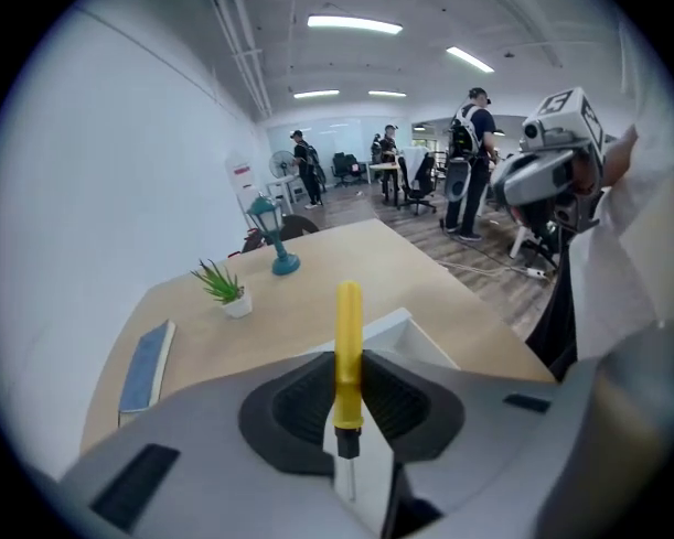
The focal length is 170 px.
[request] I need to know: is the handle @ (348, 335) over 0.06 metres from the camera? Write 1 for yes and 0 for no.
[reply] 1
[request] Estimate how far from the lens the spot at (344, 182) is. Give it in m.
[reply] 5.023 metres
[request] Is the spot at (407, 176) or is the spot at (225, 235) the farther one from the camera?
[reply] the spot at (407, 176)
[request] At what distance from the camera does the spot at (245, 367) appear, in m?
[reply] 0.227 metres
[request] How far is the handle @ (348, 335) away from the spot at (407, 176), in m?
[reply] 2.463 metres
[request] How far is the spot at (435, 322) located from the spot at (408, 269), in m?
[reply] 0.143 metres
